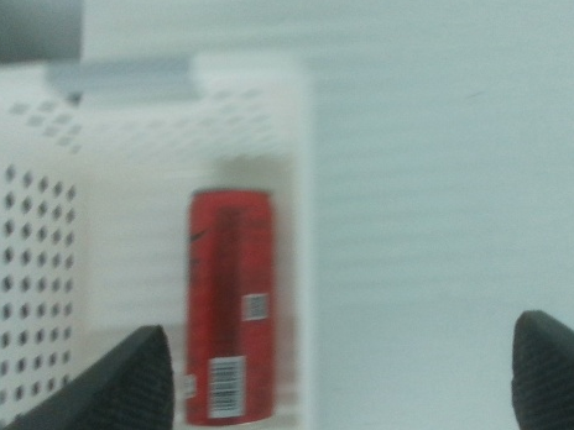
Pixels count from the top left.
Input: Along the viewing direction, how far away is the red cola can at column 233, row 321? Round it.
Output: 0.31 m
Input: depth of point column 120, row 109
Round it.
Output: 0.31 m
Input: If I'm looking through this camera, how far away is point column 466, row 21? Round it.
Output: 0.43 m
